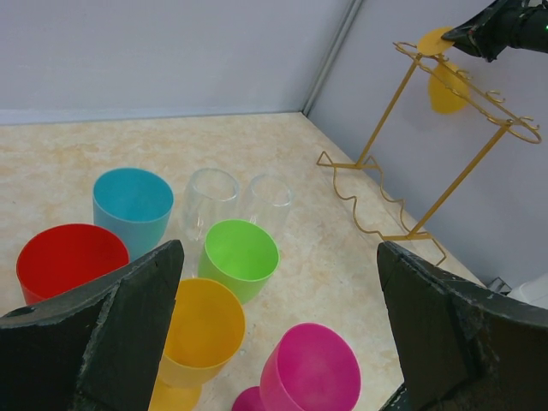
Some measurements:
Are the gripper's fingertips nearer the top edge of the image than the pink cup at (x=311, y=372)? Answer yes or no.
yes

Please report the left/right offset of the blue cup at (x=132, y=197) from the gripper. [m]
left 0.179

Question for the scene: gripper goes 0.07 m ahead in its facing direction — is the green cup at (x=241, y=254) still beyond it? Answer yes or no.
yes

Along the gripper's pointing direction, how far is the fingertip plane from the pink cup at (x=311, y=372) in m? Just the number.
0.010

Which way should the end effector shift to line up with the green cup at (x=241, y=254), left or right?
left

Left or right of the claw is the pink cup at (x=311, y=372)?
right

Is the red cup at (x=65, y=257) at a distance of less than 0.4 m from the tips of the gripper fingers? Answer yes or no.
yes

